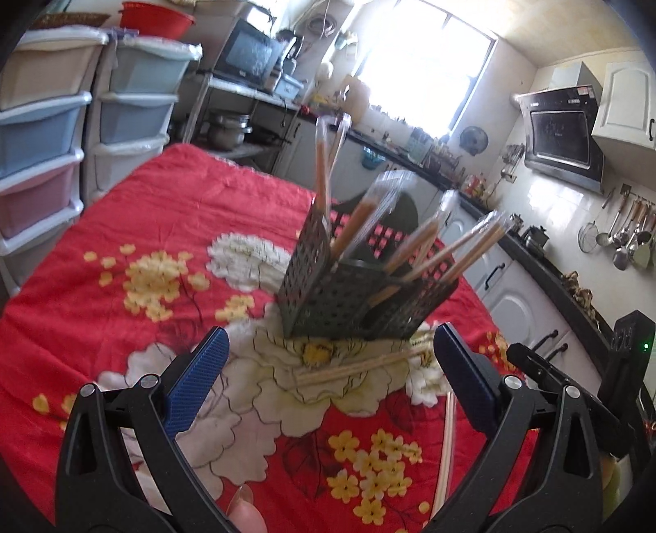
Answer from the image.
[request] Is the dark perforated utensil holder @ [349, 295] more than 0.4 m from where the picture was taken?
[reply] Nope.
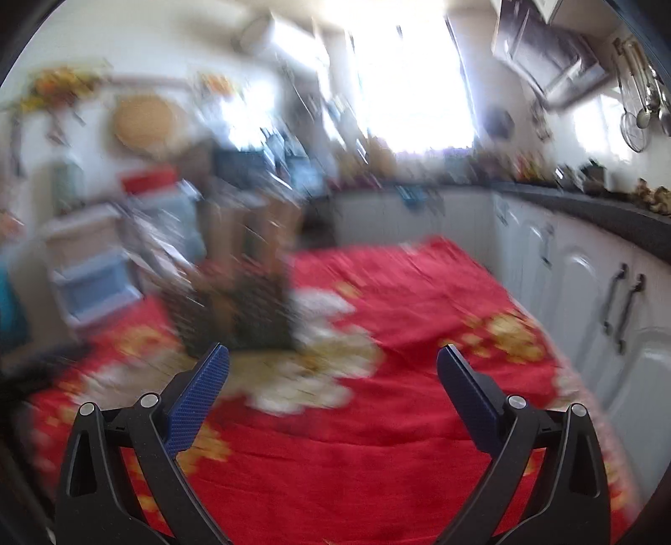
[request] Is pixel [196, 154] more than 1.7 m from where the picture was taken?
[reply] Nope.
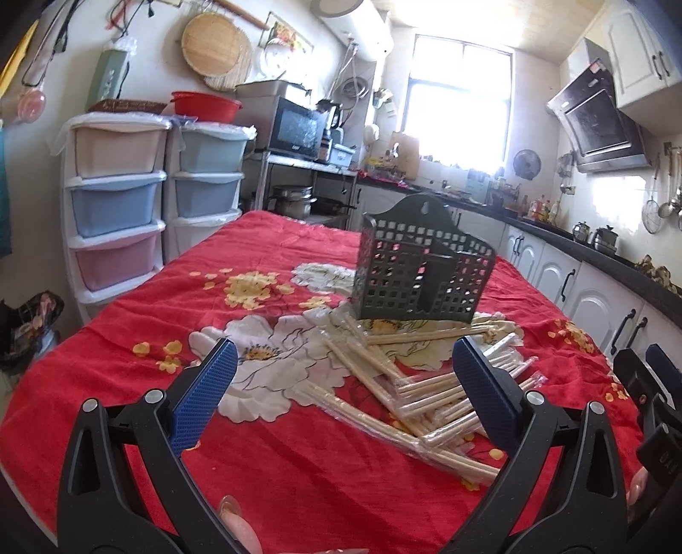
[request] Is the red floral tablecloth @ [299, 469] more than 0.051 m from where the picture was taken?
[reply] Yep.
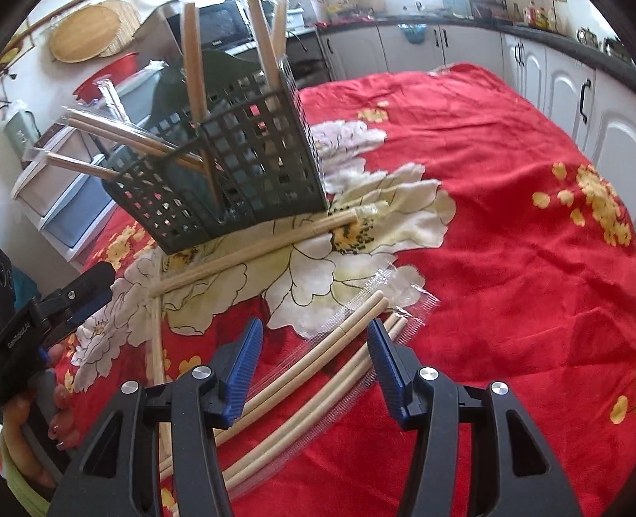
[request] Is the basket @ [251, 168] more than 0.27 m from where the picture was taken?
[reply] Nope.
